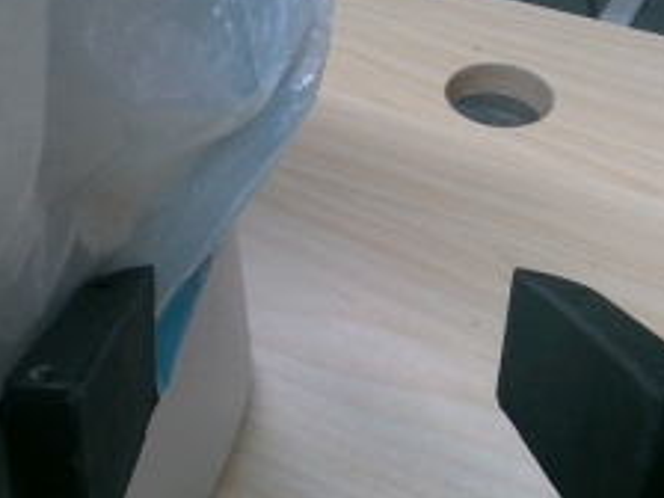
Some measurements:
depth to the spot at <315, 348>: 8.9 inches
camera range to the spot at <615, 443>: 3.1 inches
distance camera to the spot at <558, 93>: 12.4 inches
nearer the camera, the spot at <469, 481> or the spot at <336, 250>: the spot at <469, 481>
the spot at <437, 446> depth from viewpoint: 8.0 inches
